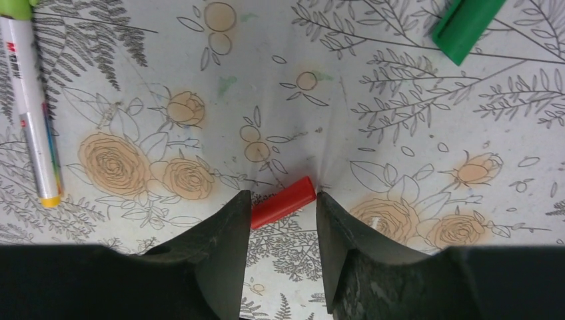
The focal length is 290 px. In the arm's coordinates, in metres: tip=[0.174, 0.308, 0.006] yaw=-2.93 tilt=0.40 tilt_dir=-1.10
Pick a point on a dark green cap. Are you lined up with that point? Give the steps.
Dark green cap: pixel (460, 29)
Where the gripper would land: (283, 197)
Error right in the image ≈ 0.063 m
Error up in the image ≈ 0.080 m
Image right, in the arm's axes = (cos(yaw), sin(yaw)) = (cos(-2.93), sin(-2.93)) = (-0.978, -0.210)
Image up, in the arm's axes = (-sin(yaw), cos(yaw)) = (0.210, -0.978)
Move = error right * image right + error up * image up = 0.063 * (-0.978, -0.210) + 0.080 * (0.210, -0.978) = (-0.045, -0.091) m
Goal = tip + move = (0.174, 0.308) + (-0.045, -0.091) = (0.129, 0.217) m
Length of the move = sqrt((-0.045)^2 + (-0.091)^2) = 0.102 m
Lined up (within 0.02 m)? 0.102 >= 0.02, so no
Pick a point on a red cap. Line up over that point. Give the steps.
Red cap: pixel (297, 196)
Where the gripper would land: (283, 197)
Error right in the image ≈ 0.007 m
Error up in the image ≈ 0.003 m
Image right, in the arm's axes = (cos(yaw), sin(yaw)) = (cos(-2.93), sin(-2.93)) = (-0.978, -0.210)
Image up, in the arm's axes = (-sin(yaw), cos(yaw)) = (0.210, -0.978)
Move = error right * image right + error up * image up = 0.007 * (-0.978, -0.210) + 0.003 * (0.210, -0.978) = (-0.006, -0.004) m
Goal = tip + move = (0.174, 0.308) + (-0.006, -0.004) = (0.168, 0.304) m
Length of the move = sqrt((-0.006)^2 + (-0.004)^2) = 0.007 m
Lined up already (within 0.02 m)? 0.007 < 0.02, so yes
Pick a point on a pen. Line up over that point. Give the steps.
Pen: pixel (20, 48)
Where the gripper would land: (283, 197)
Error right in the image ≈ -0.109 m
Error up in the image ≈ 0.073 m
Image right, in the arm's axes = (cos(yaw), sin(yaw)) = (cos(-2.93), sin(-2.93)) = (-0.978, -0.210)
Image up, in the arm's axes = (-sin(yaw), cos(yaw)) = (0.210, -0.978)
Move = error right * image right + error up * image up = -0.109 * (-0.978, -0.210) + 0.073 * (0.210, -0.978) = (0.122, -0.049) m
Goal = tip + move = (0.174, 0.308) + (0.122, -0.049) = (0.296, 0.259) m
Length of the move = sqrt(0.122^2 + (-0.049)^2) = 0.131 m
Lined up already (within 0.02 m)? 0.131 >= 0.02, so no
